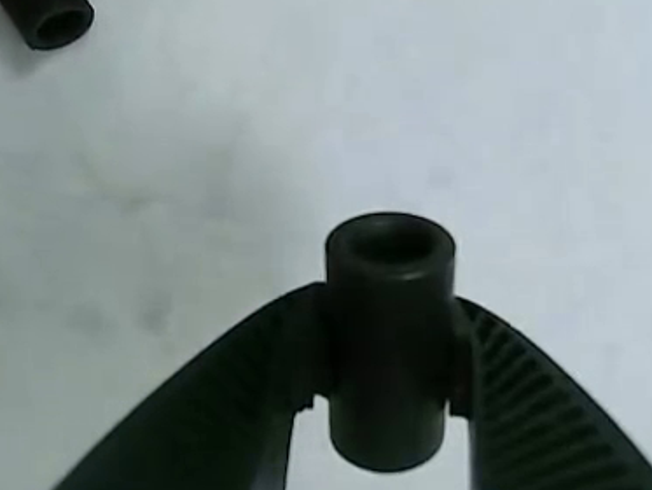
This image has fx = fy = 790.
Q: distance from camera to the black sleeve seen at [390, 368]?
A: 12.4 centimeters or so.
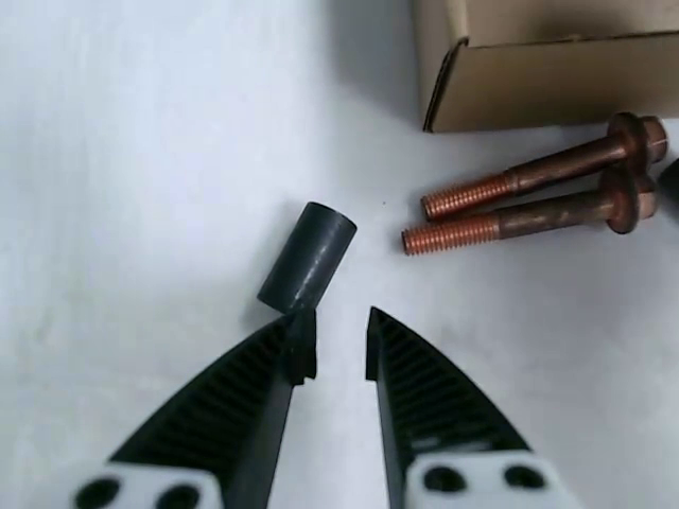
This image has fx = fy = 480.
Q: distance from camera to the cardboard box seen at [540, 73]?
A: 13.3 centimeters or so.
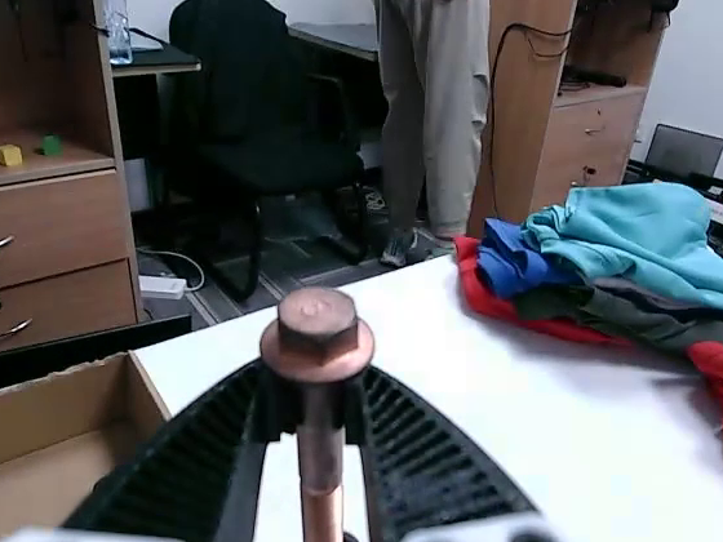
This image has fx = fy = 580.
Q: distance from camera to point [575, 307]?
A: 46.3 centimeters or so.
